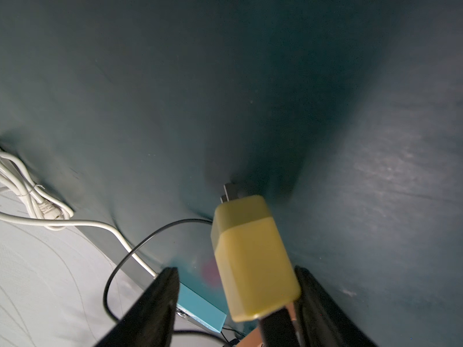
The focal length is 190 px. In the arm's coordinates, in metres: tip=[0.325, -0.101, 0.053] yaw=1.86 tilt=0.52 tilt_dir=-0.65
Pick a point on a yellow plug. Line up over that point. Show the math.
Yellow plug: at (250, 258)
Where the gripper would land: (257, 209)
Gap right in the image ≈ 0.008 m, ignoring height (the point only appears left of the landing spot because of the viewpoint)
Gap up in the image ≈ 0.021 m, ignoring height (the point only appears below the landing spot because of the viewpoint)
Image right, in the arm's axes = (cos(yaw), sin(yaw)) = (cos(1.86), sin(1.86)) = (-0.285, 0.958)
Image up, in the arm's axes = (-sin(yaw), cos(yaw)) = (-0.958, -0.285)
Move = gap right * image right + gap up * image up = 0.008 * (-0.285, 0.958) + 0.021 * (-0.958, -0.285) = (-0.022, 0.002) m
Goal = tip + move = (0.325, -0.101) + (-0.022, 0.002) = (0.303, -0.099) m
Distance to move = sqrt((-0.022)^2 + 0.002^2) = 0.022 m
Already lined up (within 0.02 m)? 0.022 >= 0.02, so no
